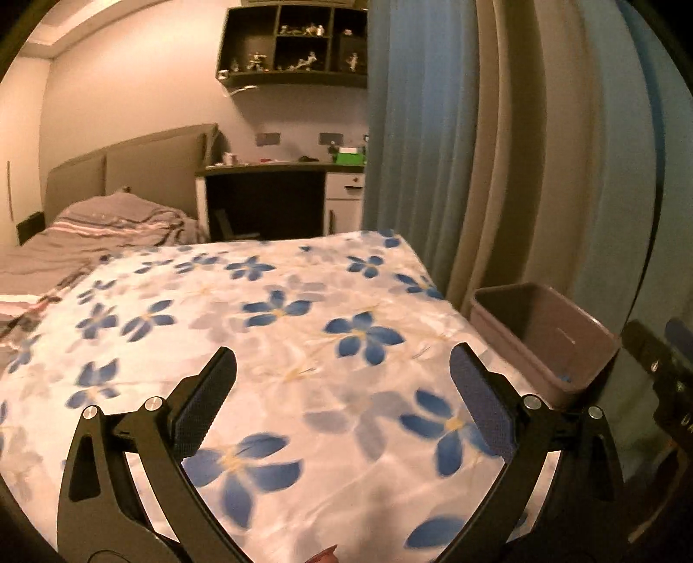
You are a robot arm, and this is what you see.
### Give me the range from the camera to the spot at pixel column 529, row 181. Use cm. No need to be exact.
41cm

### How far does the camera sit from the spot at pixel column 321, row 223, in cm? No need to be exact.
155cm

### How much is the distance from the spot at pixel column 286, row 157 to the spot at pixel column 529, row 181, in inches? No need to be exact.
70in

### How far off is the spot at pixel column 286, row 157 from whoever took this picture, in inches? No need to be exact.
72in

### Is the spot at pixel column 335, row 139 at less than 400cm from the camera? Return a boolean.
True

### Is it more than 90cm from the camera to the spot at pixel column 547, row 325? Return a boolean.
False

